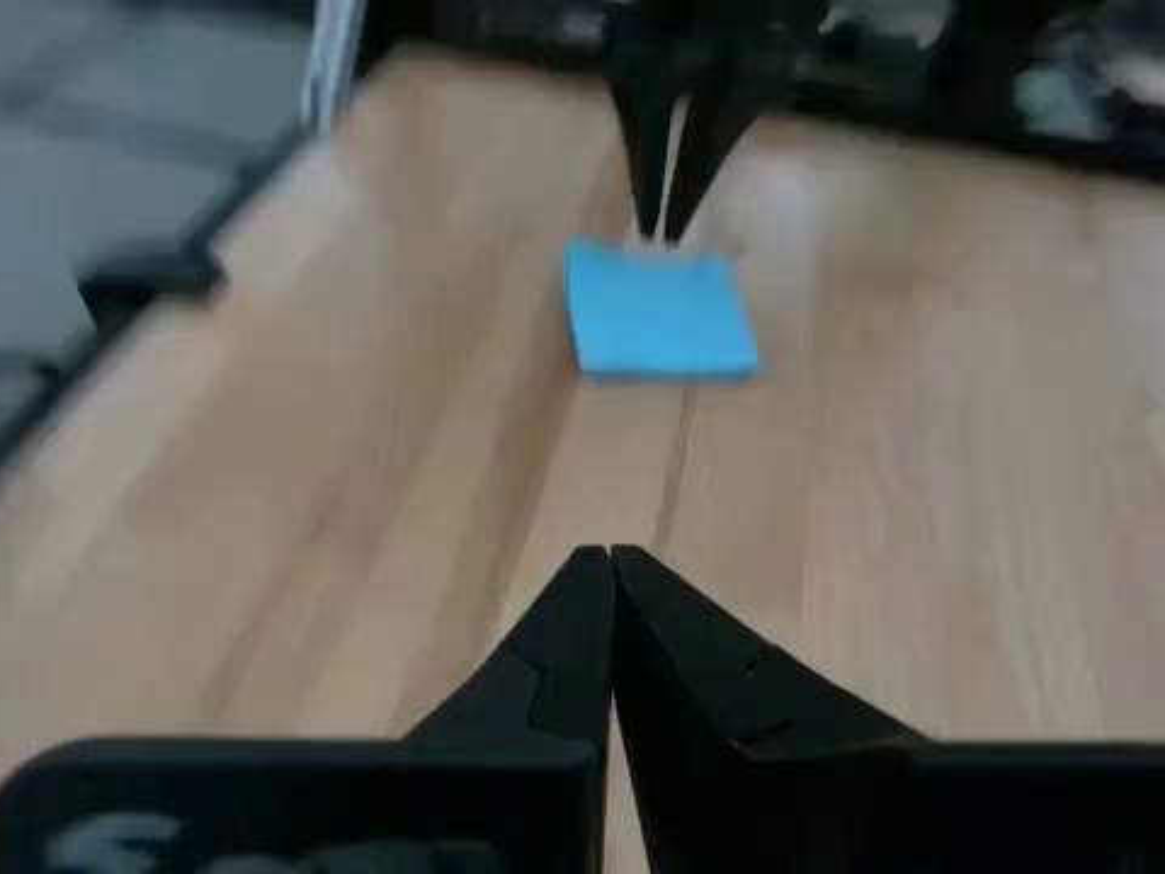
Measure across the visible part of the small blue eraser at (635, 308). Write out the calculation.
Real span ≈ 7.6 cm
Endpoints: (569, 308), (741, 308)
Span in the image = 741 − 569 = 172 px
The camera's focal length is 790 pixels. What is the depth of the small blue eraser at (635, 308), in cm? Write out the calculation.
Depth = focal length × real span / span in the image = 790 × 7.6 / 172 = 34.9 cm
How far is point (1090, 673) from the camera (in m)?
0.25
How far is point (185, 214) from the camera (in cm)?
40.7
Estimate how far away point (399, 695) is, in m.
0.23
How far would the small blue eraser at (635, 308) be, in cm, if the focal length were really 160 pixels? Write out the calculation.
Depth = focal length × real span / span in the image = 160 × 7.6 / 172 = 7.1 cm
